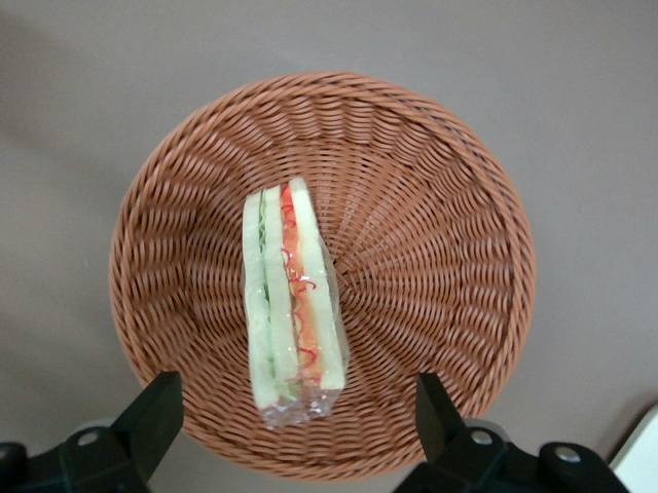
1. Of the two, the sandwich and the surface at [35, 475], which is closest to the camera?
I'd say the surface at [35, 475].
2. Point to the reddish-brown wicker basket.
[432, 257]
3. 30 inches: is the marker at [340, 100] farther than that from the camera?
No marker in view, so I can't say.
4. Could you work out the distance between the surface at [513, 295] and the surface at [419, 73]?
Roughly 7.0 inches.
